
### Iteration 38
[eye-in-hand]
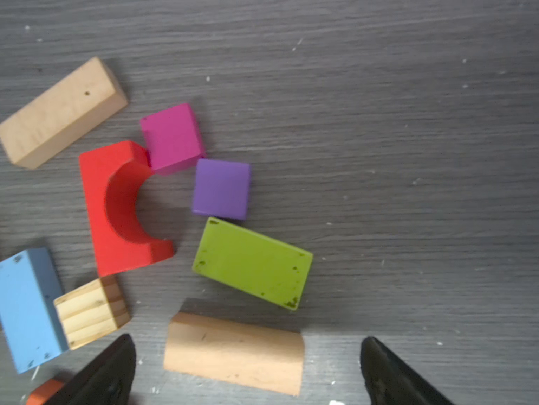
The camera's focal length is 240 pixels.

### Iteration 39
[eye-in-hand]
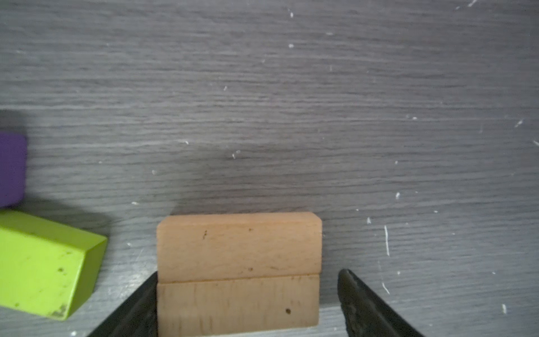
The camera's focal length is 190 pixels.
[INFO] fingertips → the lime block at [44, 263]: 9 centimetres

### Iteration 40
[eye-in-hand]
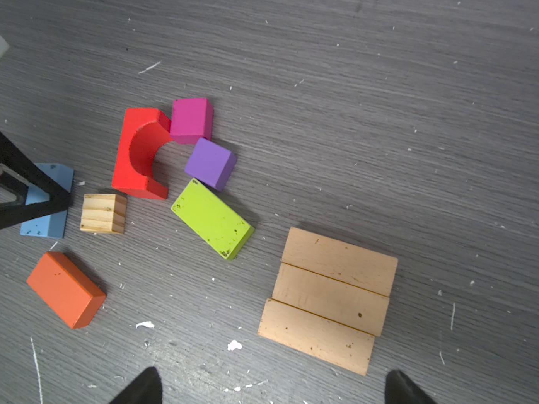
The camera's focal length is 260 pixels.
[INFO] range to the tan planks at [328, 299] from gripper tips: 9 centimetres
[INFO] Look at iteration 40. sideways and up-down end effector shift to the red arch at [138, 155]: 11 centimetres to the left / 5 centimetres up
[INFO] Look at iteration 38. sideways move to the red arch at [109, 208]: 7 centimetres to the left

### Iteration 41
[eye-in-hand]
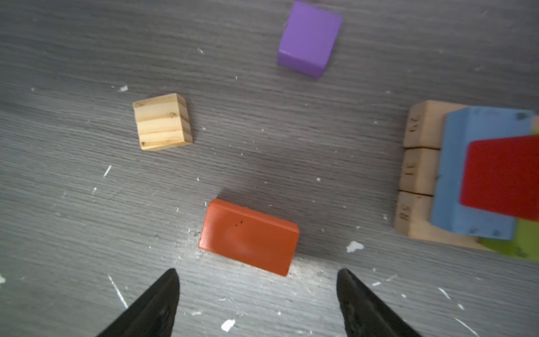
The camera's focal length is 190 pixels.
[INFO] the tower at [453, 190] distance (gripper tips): 11 centimetres
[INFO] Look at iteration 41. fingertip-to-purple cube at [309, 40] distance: 13 centimetres
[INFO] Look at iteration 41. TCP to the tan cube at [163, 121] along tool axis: 6 centimetres
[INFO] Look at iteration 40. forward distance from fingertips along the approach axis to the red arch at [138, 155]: 15 centimetres
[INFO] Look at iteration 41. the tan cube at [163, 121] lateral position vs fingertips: 6 centimetres to the left
